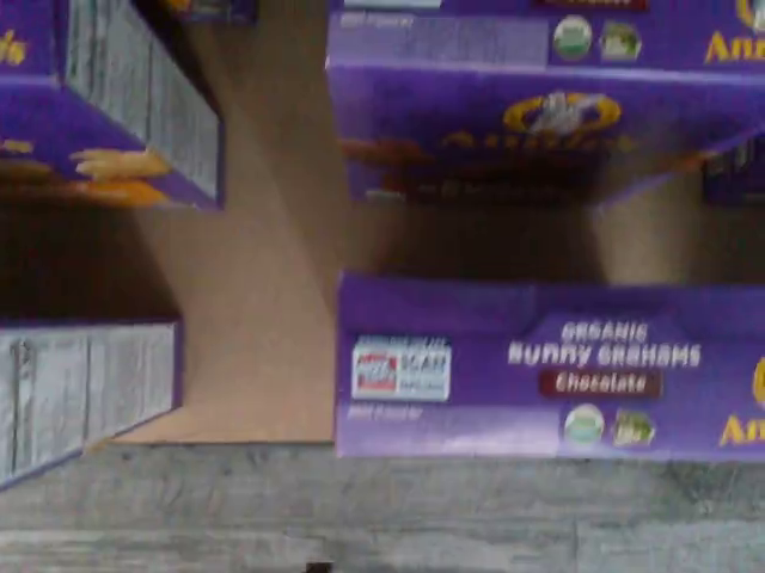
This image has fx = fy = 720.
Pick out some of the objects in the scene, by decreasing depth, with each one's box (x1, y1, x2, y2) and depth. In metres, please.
- purple cracker box: [0, 321, 183, 489]; 0.237 m
- purple cracker box: [0, 0, 222, 209]; 0.211 m
- purple cracker box: [326, 0, 765, 204]; 0.207 m
- purple cracker box: [335, 276, 765, 462]; 0.182 m

